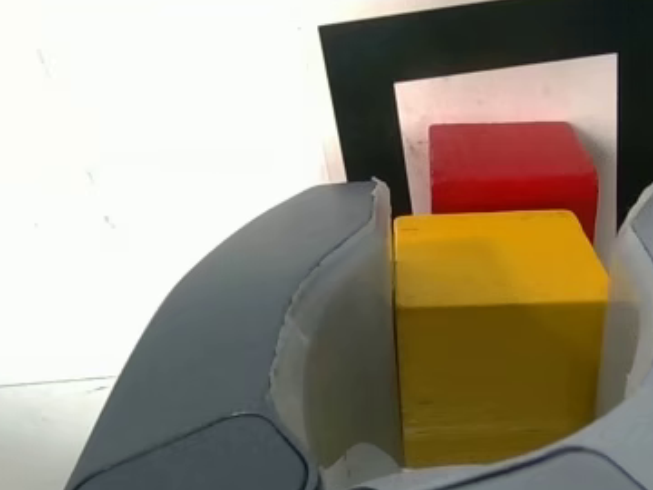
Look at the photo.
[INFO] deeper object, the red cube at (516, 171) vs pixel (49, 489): pixel (49, 489)
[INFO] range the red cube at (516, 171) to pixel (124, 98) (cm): 11
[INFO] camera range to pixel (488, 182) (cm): 17
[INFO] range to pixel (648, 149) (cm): 20
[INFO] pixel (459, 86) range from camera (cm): 20
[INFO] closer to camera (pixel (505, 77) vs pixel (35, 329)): pixel (505, 77)
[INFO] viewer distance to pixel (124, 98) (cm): 21
